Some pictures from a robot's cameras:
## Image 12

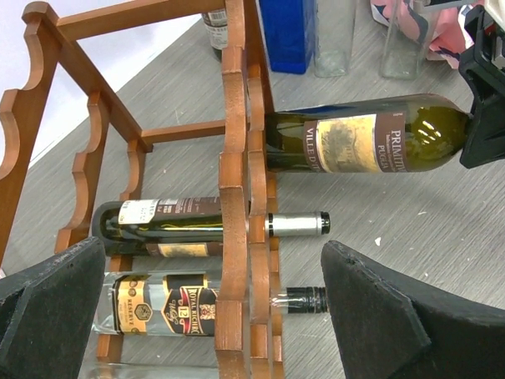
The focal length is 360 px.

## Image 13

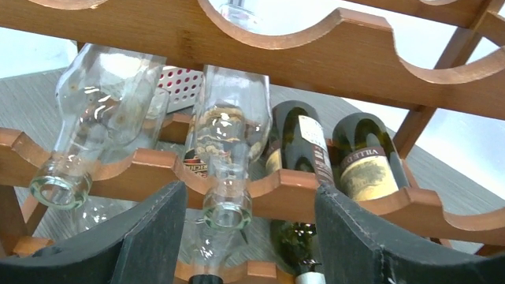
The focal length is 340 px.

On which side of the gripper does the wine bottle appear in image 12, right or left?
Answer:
Left.
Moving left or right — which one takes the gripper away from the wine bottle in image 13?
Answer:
Left.
